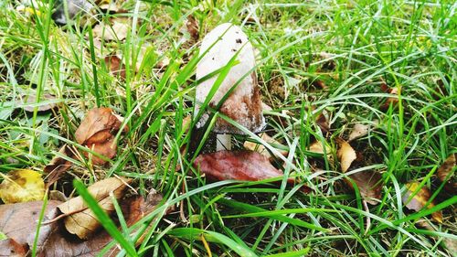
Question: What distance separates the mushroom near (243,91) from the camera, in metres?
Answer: The mushroom near (243,91) is at a depth of 0.496 m.

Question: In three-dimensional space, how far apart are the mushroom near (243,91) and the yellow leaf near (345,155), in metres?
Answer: The yellow leaf near (345,155) lies at a distance from the mushroom near (243,91) of about 0.125 m.

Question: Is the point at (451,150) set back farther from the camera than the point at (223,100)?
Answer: yes

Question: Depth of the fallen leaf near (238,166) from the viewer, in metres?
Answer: Along the camera's viewing axis, the fallen leaf near (238,166) is 0.505 m out.

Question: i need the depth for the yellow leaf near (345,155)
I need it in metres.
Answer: The distance from the camera to the yellow leaf near (345,155) is 0.564 m.

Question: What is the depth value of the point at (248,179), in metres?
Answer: From the viewpoint of this photo, the point at (248,179) is 0.499 m away.

